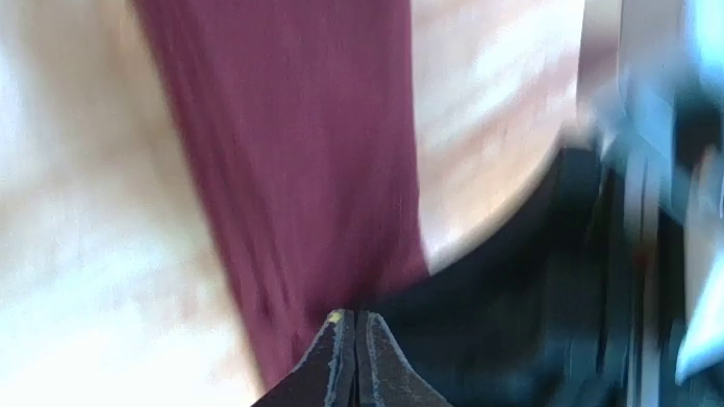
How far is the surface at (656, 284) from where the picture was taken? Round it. 16 cm
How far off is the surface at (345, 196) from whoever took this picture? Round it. 24 cm
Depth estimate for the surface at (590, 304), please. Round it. 16 cm
